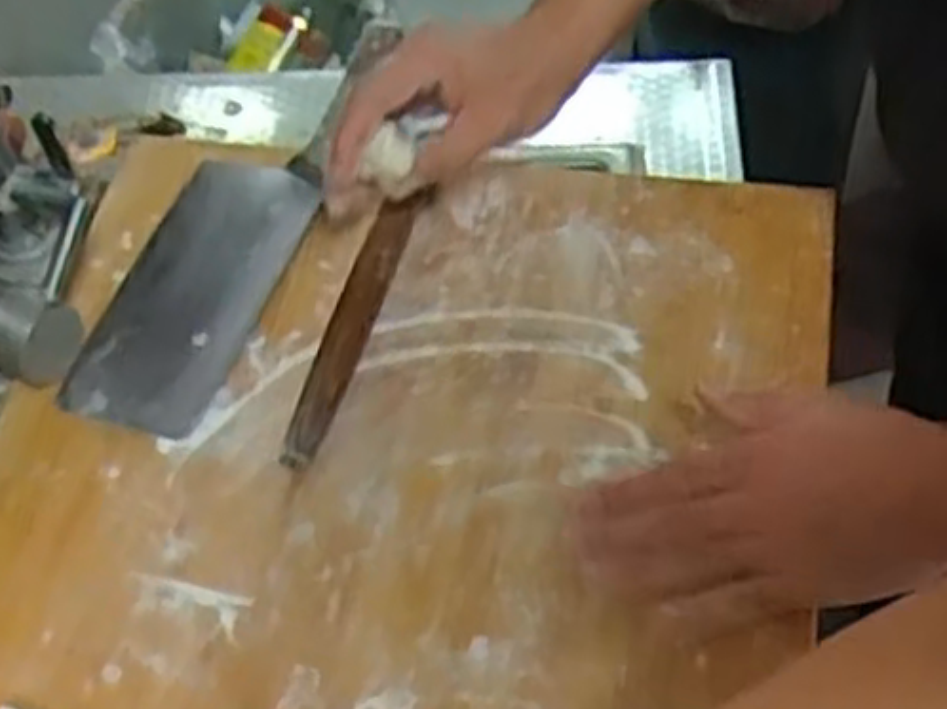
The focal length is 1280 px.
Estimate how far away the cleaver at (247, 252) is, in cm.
73.4
